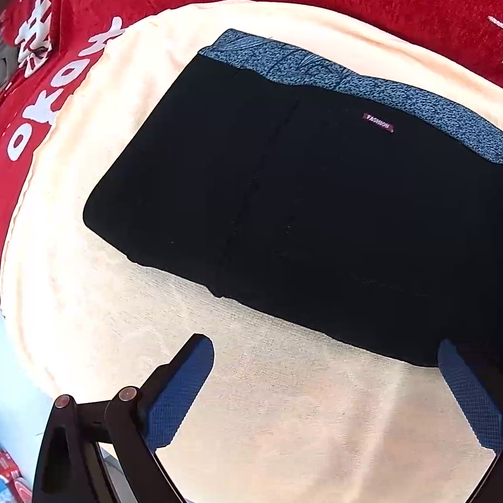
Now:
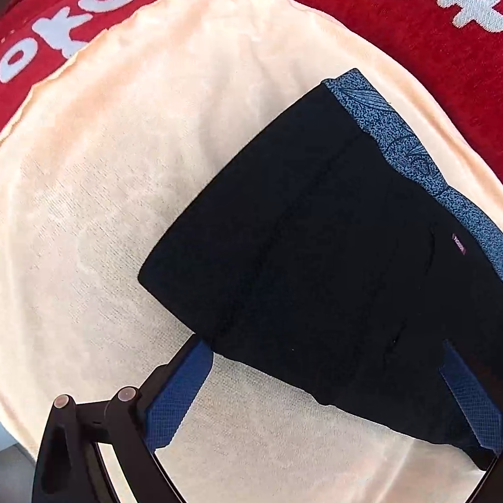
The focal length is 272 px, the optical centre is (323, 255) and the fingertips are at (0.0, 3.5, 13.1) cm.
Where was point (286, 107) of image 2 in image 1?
[172, 83]
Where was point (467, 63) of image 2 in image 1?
out of view
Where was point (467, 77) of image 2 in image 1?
out of view
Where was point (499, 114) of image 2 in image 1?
out of view
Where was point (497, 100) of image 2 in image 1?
out of view
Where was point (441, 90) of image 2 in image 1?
[350, 7]
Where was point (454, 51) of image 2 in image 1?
out of view
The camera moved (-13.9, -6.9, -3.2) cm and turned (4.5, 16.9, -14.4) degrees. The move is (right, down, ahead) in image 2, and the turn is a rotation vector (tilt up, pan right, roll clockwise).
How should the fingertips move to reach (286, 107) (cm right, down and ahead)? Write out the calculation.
In image 1: (172, 83)
Lens distortion: too large to triangulate
Depth by eye ≈ 16.5 cm
Right of the camera ≈ -2.5 cm
Down from the camera ≈ -10.2 cm
Offset = (right, down, depth) - fingertips = (-2.5, -10.2, 16.5) - (0.0, 3.5, 13.1) = (-2.5, -13.7, 3.4) cm
If I closed now, would that point be between the fingertips? no
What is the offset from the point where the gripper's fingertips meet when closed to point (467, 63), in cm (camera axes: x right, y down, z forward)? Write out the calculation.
In image 1: out of view, so can't triangulate
Depth by eye ≈ 18.4 cm
Right of the camera ≈ 13.7 cm
Down from the camera ≈ -18.5 cm
Offset = (right, down, depth) - fingertips = (13.7, -18.5, 18.4) - (0.0, 3.5, 13.1) = (13.7, -22.0, 5.3) cm
If I closed now, would that point be between the fingertips? no
